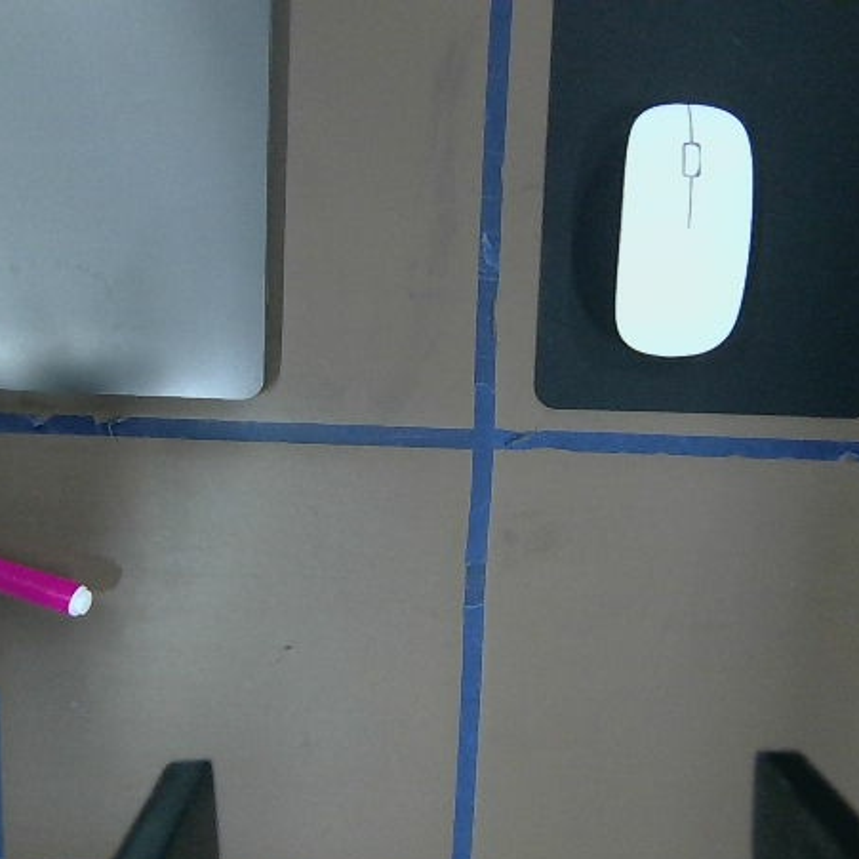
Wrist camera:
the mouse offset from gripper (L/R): 10.9 centimetres to the right
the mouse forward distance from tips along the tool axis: 24.8 centimetres
